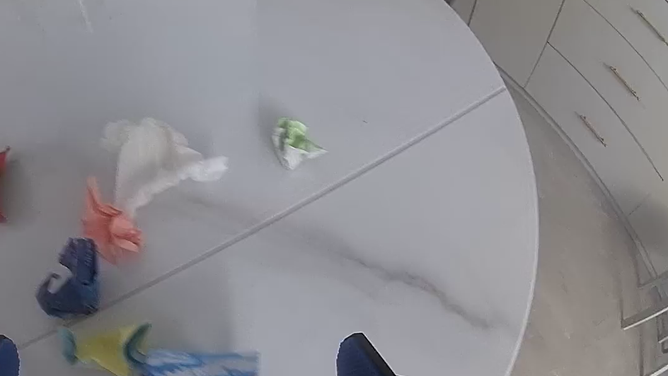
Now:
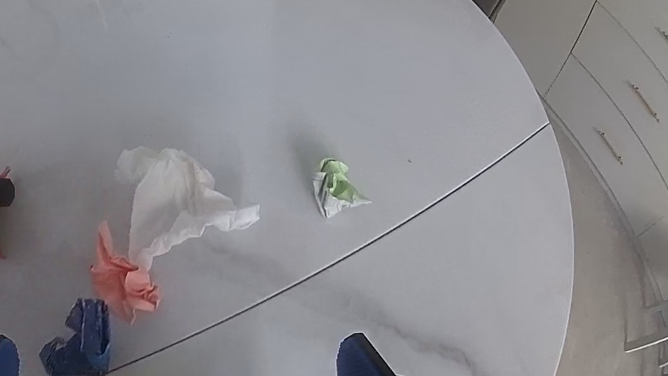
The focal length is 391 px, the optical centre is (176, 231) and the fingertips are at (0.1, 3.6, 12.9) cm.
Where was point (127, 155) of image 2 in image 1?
[112, 126]
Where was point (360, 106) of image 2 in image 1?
[318, 79]
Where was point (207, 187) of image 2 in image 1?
[181, 146]
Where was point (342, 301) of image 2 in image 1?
[307, 239]
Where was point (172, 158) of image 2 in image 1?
[151, 125]
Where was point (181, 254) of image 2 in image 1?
[161, 205]
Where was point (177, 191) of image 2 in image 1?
[156, 152]
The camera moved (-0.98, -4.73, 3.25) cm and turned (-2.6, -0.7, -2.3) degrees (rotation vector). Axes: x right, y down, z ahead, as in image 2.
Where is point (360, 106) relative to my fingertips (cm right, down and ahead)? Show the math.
In image 1: (318, 79)
Lens distortion: too large to triangulate
Depth by eye ~ 28.8 cm
Right of the camera ~ 15.3 cm
Down from the camera ~ -10.4 cm
Offset = (right, down, depth) - fingertips = (15.3, -10.4, 28.8) - (0.1, 3.6, 12.9) = (15.2, -14.0, 15.9) cm
If I closed now, would that point be between the fingertips? no
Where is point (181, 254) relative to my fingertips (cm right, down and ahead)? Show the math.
In image 1: (161, 205)
Lens distortion: small
With the camera's turn undone = (161, 205) rotated by (2.6, 0.7, 2.3) degrees = (167, 187)
Disparity in y = 187 - 254 = -67 px
Pixels from centre = 187 - 231 = -44 px
Depth = (focal length * move down - pixels from centre * move ahead) / disparity = (391 * (-4.73) - (-44) * 3.25) / (-67) = (-1849.43 - (-143)) / (-67) = -1706.43 / (-67) = 25.5 cm
Right of the camera = (x - centre x) * depth / focal length = (181 - 176) * 25.5 / 391 = 0.3 cm
Down from the camera = (y - centre y) * depth / focal length = (254 - 231) * 25.5 / 391 = 1.5 cm
Offset = (right, down, depth) - fingertips = (0.3, 1.5, 25.5) - (0.1, 3.6, 12.9) = (0.2, -2.1, 12.6) cm
If I closed now, would that point be between the fingertips? no
